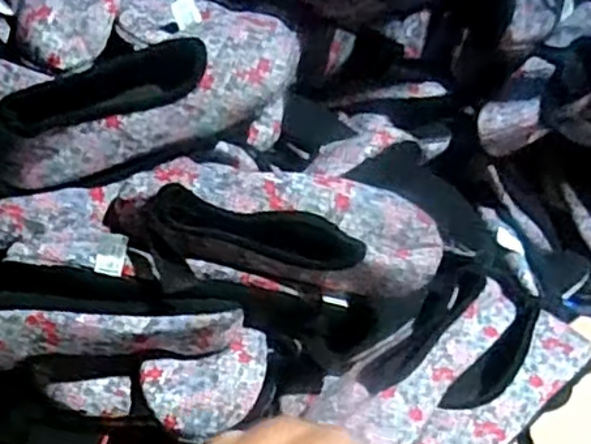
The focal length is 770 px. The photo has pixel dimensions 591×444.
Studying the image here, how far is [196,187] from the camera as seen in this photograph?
1.985 feet

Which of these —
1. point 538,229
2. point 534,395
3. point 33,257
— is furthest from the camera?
point 538,229

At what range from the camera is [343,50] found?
0.90 meters

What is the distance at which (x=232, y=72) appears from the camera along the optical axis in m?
0.63

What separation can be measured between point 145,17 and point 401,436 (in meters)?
0.43

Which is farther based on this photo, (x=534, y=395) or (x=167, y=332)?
(x=534, y=395)

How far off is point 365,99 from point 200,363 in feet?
1.20

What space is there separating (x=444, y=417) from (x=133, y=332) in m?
0.28

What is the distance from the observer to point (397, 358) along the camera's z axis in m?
0.69

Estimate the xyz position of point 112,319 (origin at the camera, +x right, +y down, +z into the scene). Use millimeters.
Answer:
(-139, 74, 575)

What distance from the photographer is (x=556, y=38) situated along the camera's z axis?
0.92m

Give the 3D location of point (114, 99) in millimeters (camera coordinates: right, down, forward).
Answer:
(-143, -94, 617)

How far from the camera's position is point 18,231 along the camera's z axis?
24.15 inches

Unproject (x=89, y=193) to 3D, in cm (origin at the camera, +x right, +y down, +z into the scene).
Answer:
(-17.1, -2.2, 63.6)

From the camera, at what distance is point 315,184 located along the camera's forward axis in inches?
24.54

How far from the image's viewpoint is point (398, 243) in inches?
24.83

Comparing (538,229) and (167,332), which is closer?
(167,332)

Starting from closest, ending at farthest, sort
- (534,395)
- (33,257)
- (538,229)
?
(33,257), (534,395), (538,229)

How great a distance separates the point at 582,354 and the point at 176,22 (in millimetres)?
476

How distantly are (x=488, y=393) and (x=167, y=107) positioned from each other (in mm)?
375

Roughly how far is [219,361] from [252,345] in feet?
0.12

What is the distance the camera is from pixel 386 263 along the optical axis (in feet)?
2.02

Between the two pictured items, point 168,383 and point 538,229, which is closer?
point 168,383
